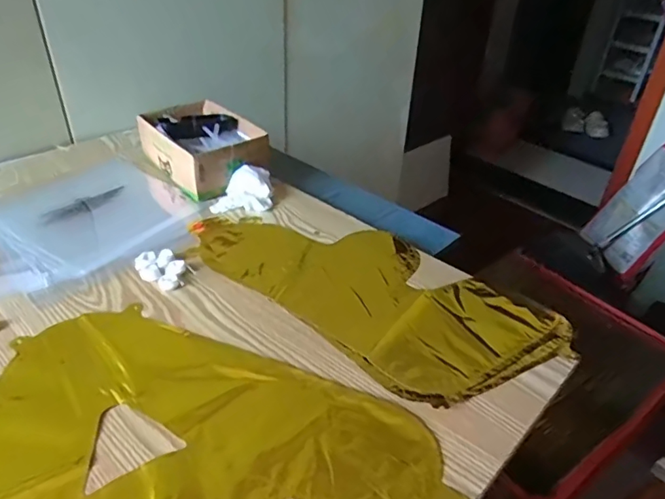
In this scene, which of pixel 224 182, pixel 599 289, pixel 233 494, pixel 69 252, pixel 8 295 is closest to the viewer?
pixel 233 494

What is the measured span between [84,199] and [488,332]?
21.93 inches

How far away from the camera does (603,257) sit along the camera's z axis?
2022 millimetres

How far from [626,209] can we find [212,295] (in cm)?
182.2

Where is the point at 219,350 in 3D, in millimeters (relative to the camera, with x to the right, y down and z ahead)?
(-107, 95, 482)

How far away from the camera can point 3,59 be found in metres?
0.778

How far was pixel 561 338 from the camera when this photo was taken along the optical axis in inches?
20.11

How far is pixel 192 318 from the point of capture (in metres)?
0.521

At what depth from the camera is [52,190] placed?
2.398ft

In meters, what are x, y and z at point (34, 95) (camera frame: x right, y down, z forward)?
(-0.480, -0.248, 0.820)

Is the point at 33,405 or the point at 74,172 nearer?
the point at 33,405

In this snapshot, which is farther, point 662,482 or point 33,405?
point 662,482

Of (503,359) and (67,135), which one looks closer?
(503,359)

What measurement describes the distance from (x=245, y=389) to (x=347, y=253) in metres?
0.230

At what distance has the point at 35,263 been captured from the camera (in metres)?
0.585

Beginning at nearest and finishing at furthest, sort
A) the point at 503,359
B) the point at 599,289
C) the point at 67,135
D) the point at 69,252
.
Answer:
the point at 503,359, the point at 69,252, the point at 67,135, the point at 599,289

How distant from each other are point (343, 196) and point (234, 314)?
34.2 cm

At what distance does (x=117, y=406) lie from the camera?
1.403ft

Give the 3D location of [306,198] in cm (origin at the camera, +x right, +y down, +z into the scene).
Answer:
(-3.7, -7.2, 72.7)

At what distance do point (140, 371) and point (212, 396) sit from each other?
0.075 meters

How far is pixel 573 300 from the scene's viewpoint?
1.015 m

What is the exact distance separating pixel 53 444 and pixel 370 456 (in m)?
0.248

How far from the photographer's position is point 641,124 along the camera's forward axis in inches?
76.16
